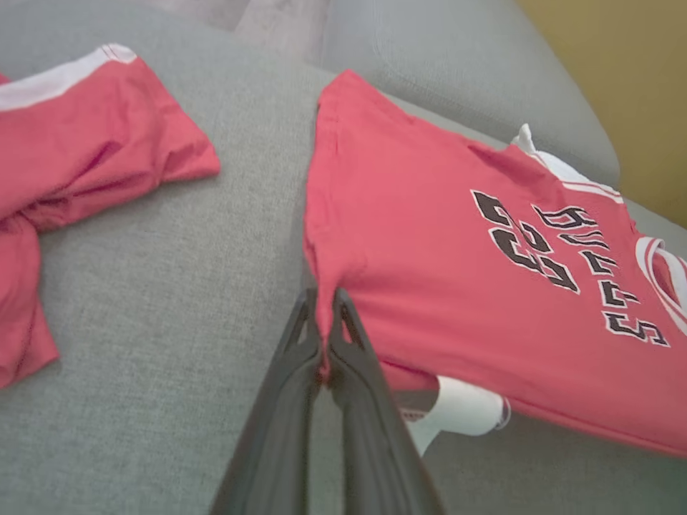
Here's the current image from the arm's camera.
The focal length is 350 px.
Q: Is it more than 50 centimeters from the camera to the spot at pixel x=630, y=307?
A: nope
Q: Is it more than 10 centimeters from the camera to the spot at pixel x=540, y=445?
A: yep
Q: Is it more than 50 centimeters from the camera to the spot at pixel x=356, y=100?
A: nope
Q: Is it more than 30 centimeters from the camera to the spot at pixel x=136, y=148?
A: nope
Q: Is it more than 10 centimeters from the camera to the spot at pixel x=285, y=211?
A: yep
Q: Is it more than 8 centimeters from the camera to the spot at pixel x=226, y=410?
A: yep
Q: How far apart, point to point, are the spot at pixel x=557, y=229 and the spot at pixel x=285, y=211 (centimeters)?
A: 26.1
